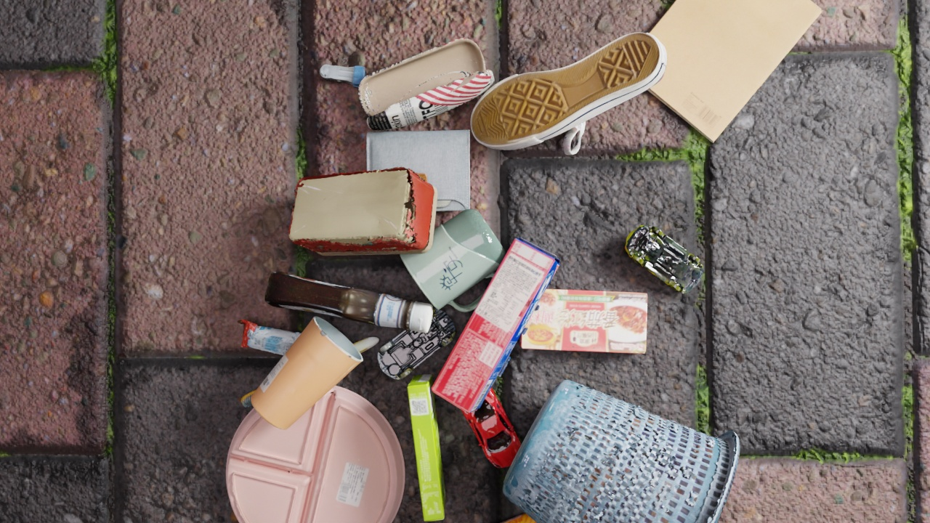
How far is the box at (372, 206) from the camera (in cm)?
77.1
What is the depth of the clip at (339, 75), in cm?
84.3
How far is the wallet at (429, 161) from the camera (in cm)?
82.7
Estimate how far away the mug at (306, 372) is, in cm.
79.2
